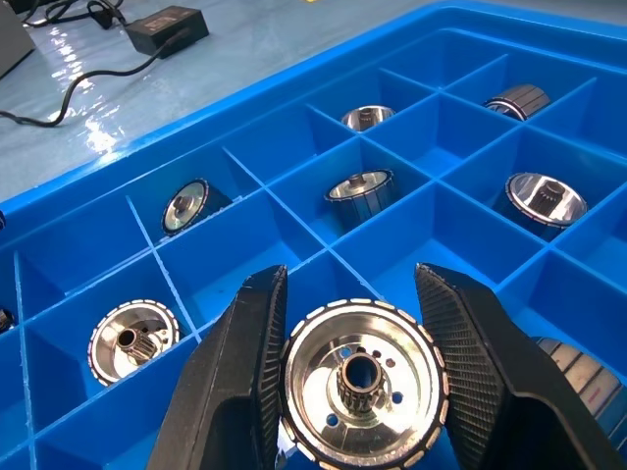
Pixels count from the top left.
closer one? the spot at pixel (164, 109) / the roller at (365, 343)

roller at (365, 343)

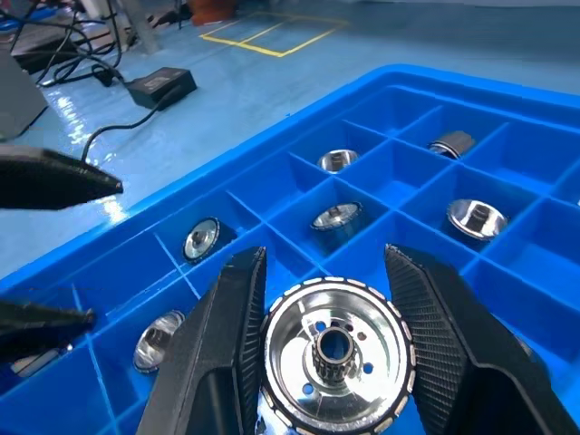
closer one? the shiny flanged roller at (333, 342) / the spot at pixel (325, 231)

shiny flanged roller at (333, 342)

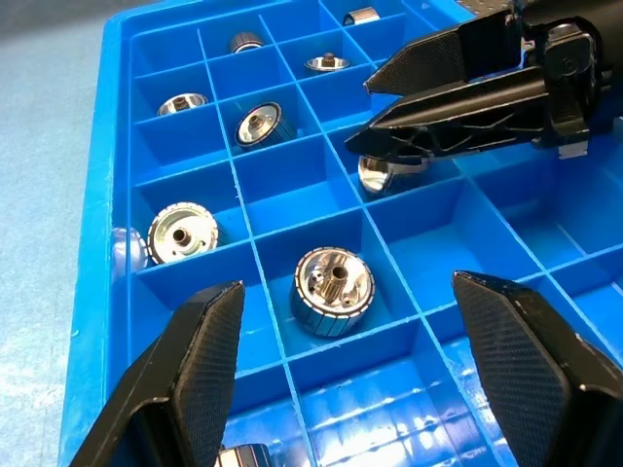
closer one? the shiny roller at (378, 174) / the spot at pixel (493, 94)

spot at pixel (493, 94)

